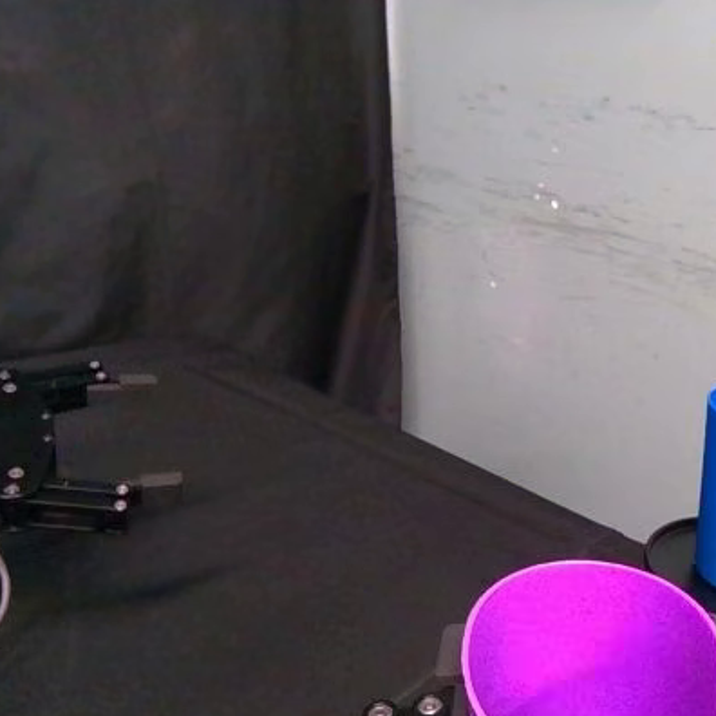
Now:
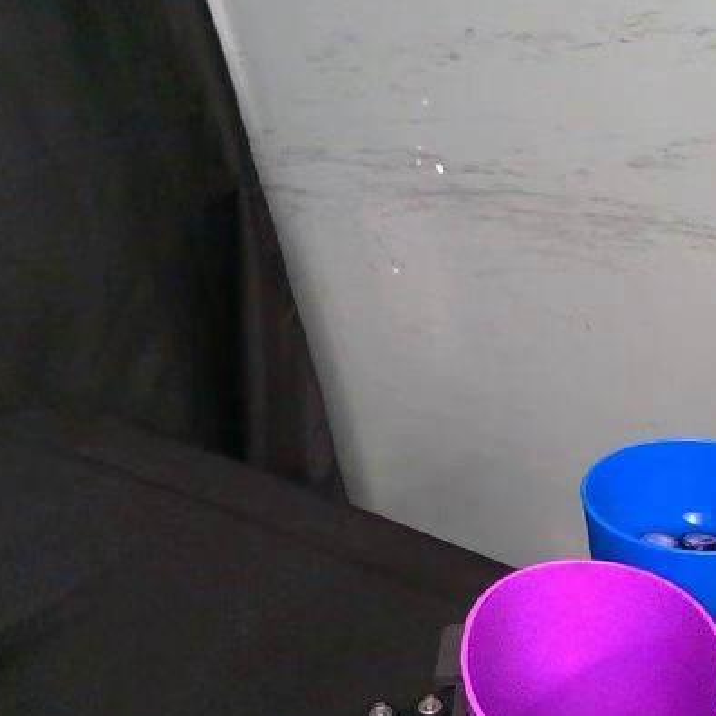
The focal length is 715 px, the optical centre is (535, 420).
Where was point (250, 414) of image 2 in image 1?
[333, 387]
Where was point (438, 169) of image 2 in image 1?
[553, 205]
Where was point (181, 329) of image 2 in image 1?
[300, 299]
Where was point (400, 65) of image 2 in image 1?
[540, 116]
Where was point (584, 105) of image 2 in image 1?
[692, 174]
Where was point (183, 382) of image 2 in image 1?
[290, 344]
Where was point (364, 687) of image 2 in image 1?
[468, 572]
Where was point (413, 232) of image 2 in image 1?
[517, 253]
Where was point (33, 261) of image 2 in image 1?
[206, 215]
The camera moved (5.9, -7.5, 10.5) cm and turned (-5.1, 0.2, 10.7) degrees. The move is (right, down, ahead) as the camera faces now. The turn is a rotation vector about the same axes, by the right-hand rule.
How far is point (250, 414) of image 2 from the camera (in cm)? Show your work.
Same point in image 1: (333, 387)
Lens distortion: small
Corrected for the turn = (333, 387) rotated by (5.1, -0.2, -10.7) degrees = (321, 362)
Parallax in x = 321 - 250 = 71 px
Pixels from centre = 321 - 535 = -214 px
Depth = (focal length * move right - pixels from centre * move ahead) / parallax = (715 * 5.9 - (-214) * 10.5) / 71 = (4218.5 - (-2247)) / 71 = 6465.5 / 71 = 91.1 cm
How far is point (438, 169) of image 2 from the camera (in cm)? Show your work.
Same point in image 1: (553, 205)
Lens distortion: small
Corrected for the turn = (553, 205) rotated by (5.1, -0.2, -10.7) degrees = (503, 135)
Parallax in x = 503 - 438 = 65 px
Pixels from centre = 503 - 535 = -32 px
Depth = (focal length * move right - pixels from centre * move ahead) / parallax = (715 * 5.9 - (-32) * 10.5) / 65 = (4218.5 - (-336)) / 65 = 4554.5 / 65 = 70.1 cm
